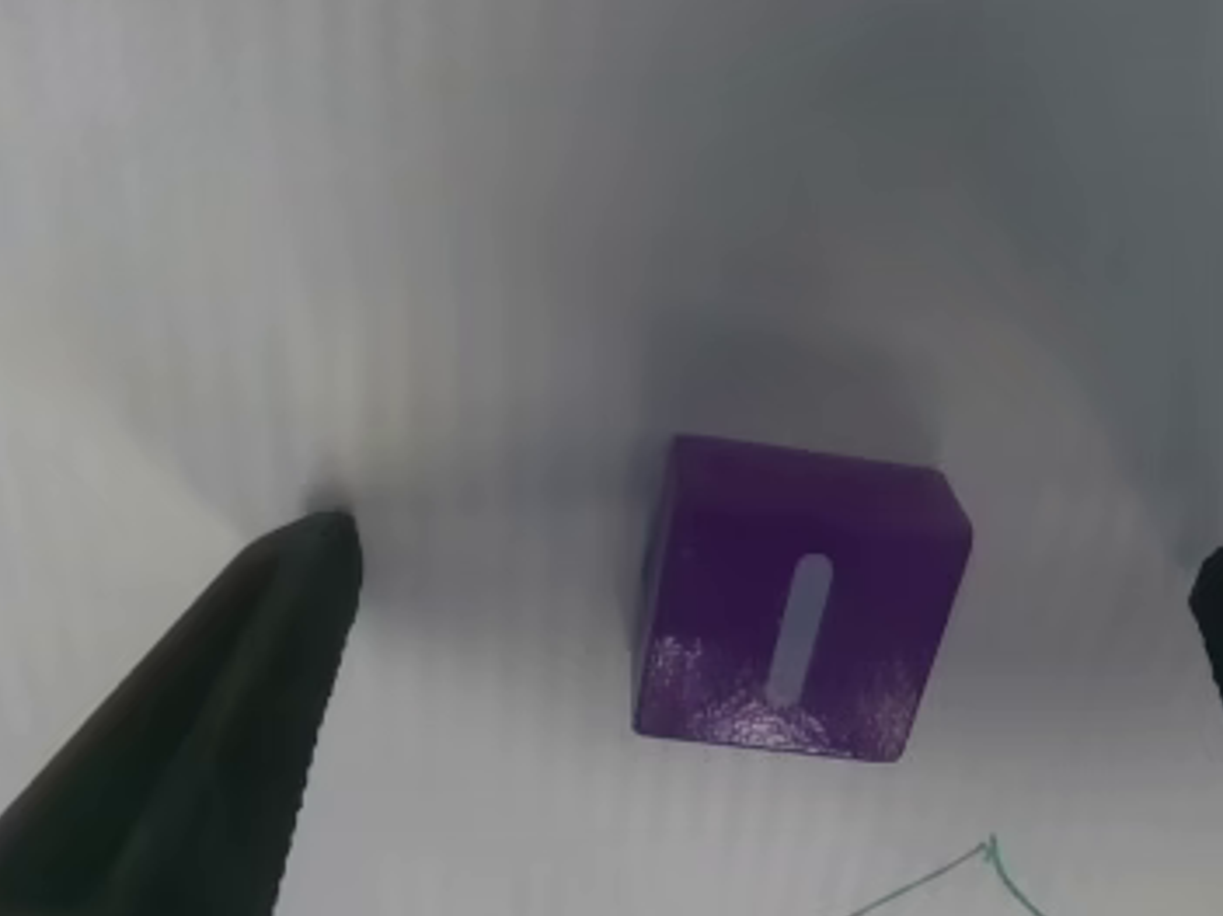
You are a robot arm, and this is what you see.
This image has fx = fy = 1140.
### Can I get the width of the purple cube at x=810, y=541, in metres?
about 0.030 m

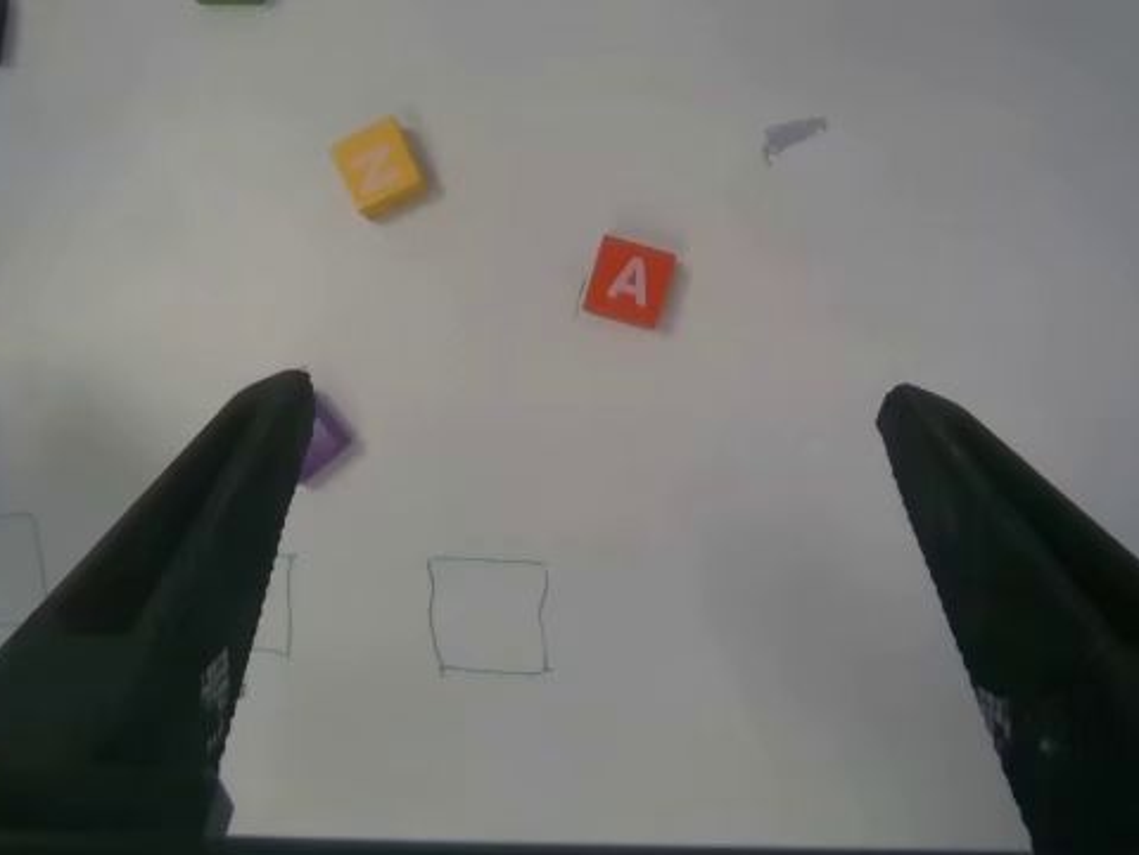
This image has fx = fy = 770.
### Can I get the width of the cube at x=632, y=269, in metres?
about 0.032 m

